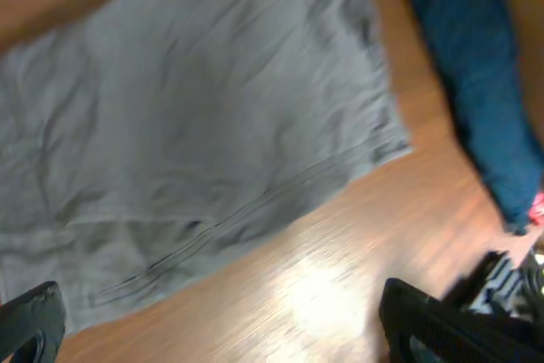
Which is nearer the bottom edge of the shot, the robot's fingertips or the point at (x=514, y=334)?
The point at (x=514, y=334).

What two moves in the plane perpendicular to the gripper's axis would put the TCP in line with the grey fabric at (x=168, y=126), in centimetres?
5.6cm left, 2.2cm down.

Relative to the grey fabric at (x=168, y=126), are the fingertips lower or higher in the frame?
Lower.

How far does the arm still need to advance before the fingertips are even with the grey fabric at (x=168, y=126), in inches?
Approximately 9.7in.

